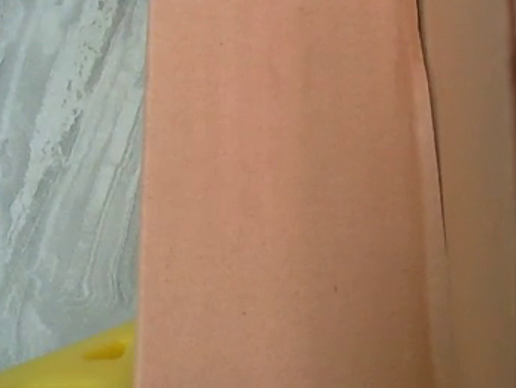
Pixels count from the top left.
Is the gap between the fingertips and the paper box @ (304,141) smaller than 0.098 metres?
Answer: yes
